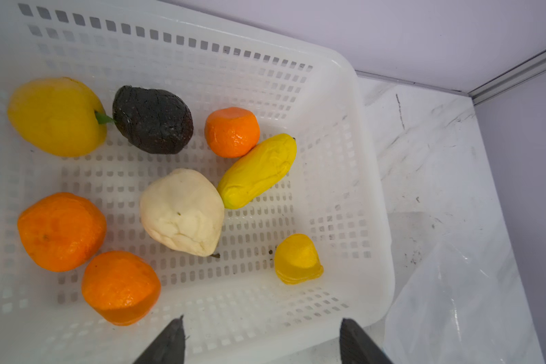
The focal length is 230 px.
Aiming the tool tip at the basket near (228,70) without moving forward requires 3.4 centimeters to the left and 9.5 centimeters up.
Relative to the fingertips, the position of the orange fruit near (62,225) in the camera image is higher.
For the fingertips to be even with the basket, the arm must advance 20.5 centimeters.
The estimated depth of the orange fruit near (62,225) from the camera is 18.5 centimeters.
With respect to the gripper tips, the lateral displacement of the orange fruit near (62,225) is 16.1 centimeters to the left.
